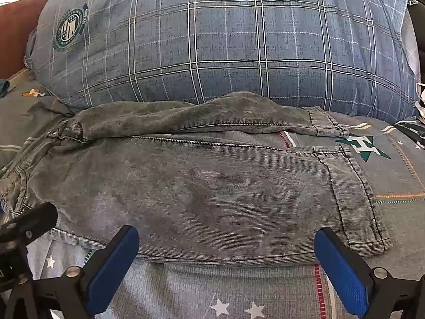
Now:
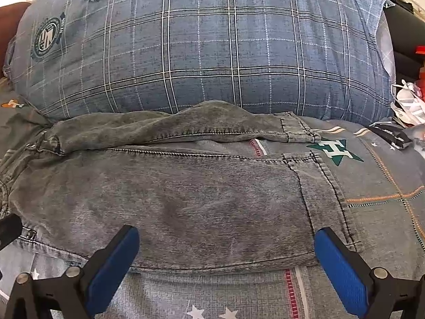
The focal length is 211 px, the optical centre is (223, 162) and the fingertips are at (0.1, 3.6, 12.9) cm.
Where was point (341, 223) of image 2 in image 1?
[370, 219]
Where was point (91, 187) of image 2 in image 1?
[114, 174]
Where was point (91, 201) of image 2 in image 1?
[114, 188]
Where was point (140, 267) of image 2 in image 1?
[164, 257]
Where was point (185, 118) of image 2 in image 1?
[214, 107]
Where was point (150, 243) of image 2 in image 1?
[176, 232]
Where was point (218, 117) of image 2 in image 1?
[247, 108]
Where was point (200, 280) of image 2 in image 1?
[227, 272]
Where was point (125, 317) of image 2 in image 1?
[145, 309]
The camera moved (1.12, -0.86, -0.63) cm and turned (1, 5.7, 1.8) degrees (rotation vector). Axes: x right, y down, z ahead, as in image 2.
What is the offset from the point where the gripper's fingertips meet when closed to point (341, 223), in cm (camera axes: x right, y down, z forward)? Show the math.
In image 1: (370, 219)
Lens distortion: too large to triangulate
Depth by eye ~ 21.2 cm
Right of the camera ~ 13.9 cm
Down from the camera ~ 7.2 cm
From the fingertips = (right, down, depth) - fingertips = (13.9, 7.2, 21.2) - (0.1, 3.6, 12.9) = (13.8, 3.6, 8.3) cm
Between the fingers? no
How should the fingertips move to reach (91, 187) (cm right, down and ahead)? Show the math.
In image 1: (114, 174)
Lens distortion: too large to triangulate
Depth by eye ~ 23.5 cm
Right of the camera ~ -17.2 cm
Down from the camera ~ 3.2 cm
From the fingertips = (right, down, depth) - fingertips = (-17.2, 3.2, 23.5) - (0.1, 3.6, 12.9) = (-17.3, -0.4, 10.6) cm
Between the fingers? no
